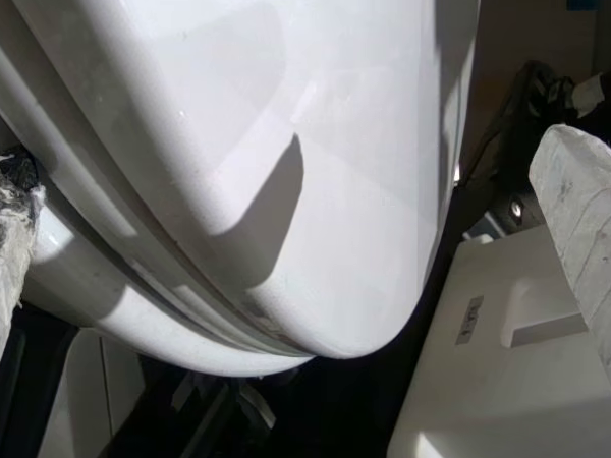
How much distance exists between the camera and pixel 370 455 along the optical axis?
0.400 m

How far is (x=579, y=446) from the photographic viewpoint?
0.343m

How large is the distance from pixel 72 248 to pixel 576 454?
297mm

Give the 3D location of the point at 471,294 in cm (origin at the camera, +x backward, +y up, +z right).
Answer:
(-44.2, -4.1, 10.5)

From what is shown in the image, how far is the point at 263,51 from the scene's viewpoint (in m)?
0.140

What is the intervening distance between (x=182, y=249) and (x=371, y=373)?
330 millimetres

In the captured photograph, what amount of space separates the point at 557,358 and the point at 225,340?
0.239m

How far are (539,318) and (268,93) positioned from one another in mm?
300

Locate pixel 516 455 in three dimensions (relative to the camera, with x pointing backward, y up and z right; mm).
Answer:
(-361, -116, 107)

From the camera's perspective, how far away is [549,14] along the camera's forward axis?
3.630 feet

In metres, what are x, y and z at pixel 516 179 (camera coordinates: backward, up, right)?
(-0.560, 0.041, 0.170)

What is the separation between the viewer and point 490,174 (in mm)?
563

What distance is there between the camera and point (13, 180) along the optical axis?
0.356ft

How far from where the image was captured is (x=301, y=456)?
1.442ft

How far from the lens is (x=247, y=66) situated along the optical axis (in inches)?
5.32

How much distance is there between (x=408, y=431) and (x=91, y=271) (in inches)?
10.80

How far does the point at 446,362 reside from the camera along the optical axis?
0.402 meters
